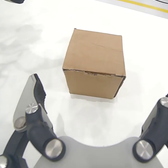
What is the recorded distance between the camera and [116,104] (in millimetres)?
220

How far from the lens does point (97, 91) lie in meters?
0.204

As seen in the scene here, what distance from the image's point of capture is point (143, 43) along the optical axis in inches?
11.29

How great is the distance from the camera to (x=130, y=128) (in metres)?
0.202

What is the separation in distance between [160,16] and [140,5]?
0.341 m

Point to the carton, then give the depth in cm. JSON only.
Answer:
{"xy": [94, 64], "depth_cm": 16.2}

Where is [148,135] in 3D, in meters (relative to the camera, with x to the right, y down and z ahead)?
(0.034, 0.028, 0.064)

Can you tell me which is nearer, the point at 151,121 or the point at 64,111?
the point at 151,121

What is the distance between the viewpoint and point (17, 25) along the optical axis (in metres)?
0.318

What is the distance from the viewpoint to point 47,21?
1.071 feet

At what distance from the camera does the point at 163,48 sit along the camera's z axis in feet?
0.918

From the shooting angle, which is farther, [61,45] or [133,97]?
[61,45]

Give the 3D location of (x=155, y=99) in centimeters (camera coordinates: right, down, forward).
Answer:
(13.7, 3.3, 22.1)

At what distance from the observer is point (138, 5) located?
1500 millimetres

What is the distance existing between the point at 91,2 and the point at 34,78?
37.7 centimetres

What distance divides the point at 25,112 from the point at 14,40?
26.6 cm

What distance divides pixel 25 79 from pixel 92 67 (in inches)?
5.93

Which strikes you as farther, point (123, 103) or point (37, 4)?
point (37, 4)
